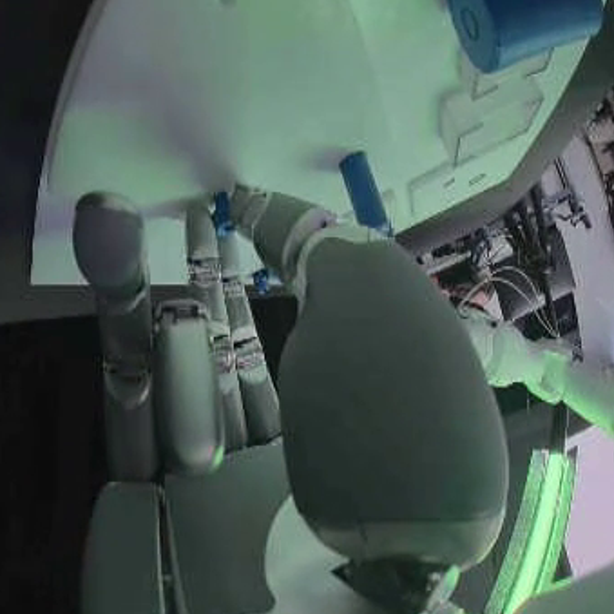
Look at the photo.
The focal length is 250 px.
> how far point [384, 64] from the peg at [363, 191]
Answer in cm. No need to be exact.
5 centimetres
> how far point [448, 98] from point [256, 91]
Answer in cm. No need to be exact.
11 centimetres
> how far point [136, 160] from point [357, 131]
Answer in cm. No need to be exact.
11 centimetres
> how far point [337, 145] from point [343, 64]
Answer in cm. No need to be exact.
5 centimetres
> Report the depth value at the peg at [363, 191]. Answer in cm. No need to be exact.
12 centimetres
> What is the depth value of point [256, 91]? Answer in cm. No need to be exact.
8 centimetres
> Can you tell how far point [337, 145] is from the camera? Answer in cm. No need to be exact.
13 centimetres
